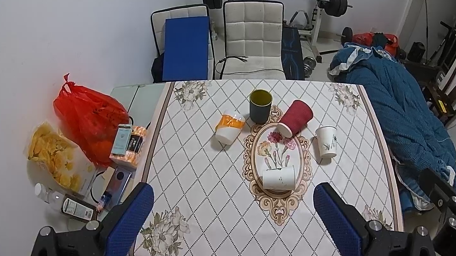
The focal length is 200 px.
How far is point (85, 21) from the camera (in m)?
0.55
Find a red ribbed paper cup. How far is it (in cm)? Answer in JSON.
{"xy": [295, 118], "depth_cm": 60.2}
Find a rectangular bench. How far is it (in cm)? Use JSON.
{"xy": [199, 196], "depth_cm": 54.2}
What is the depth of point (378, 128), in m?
0.64
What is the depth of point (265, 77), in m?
1.26
